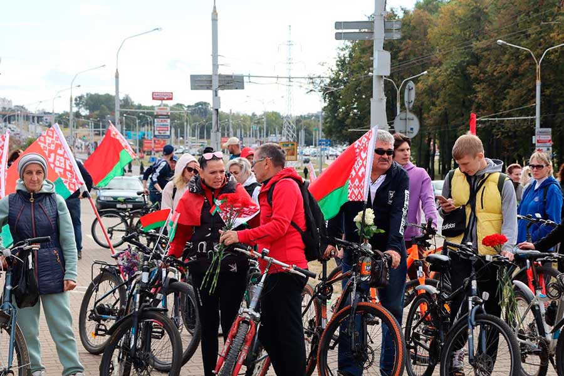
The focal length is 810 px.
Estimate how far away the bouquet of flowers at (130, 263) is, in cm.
687.9
